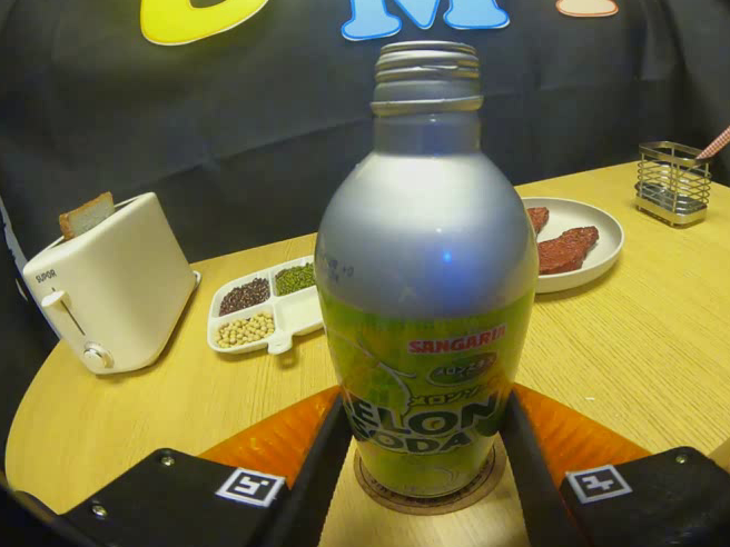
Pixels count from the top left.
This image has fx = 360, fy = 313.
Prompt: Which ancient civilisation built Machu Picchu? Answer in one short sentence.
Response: The Inca built Machu Picchu in the 15th century.

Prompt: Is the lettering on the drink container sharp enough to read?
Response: Mostly, though slightly soft

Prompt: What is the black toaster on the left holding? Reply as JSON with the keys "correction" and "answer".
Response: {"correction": "The toaster is white or cream, not black.", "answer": "a slice of bread"}

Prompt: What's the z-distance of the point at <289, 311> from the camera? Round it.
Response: roughly 13 inches

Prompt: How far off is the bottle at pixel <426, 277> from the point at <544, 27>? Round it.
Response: roughly 29 inches

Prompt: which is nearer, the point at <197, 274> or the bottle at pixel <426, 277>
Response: the bottle at pixel <426, 277>

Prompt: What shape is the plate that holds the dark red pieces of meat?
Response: Round

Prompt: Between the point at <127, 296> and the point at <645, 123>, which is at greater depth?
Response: the point at <645, 123>

